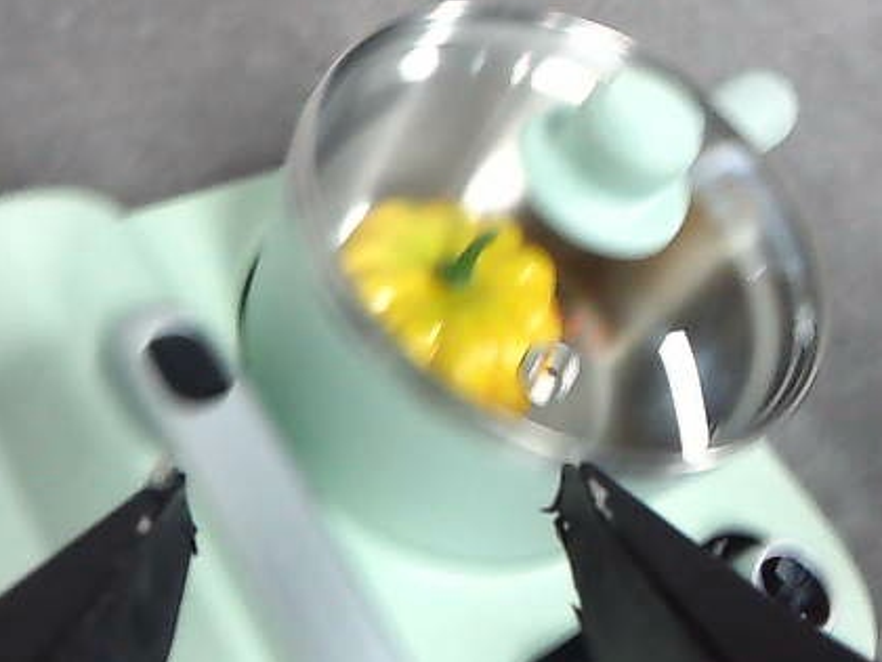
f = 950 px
Tell me whether the yellow pumpkin at (452, 293) is left or right of the end effector. right
For the steamer at (374, 497), what's the left/right correction for the gripper? (Unit: millimetres) No need to be exact. left 2
How far must the arm move sideways so the gripper is aligned with the lid at (679, 335)? (Unit: millimetres) No need to be exact. right 99
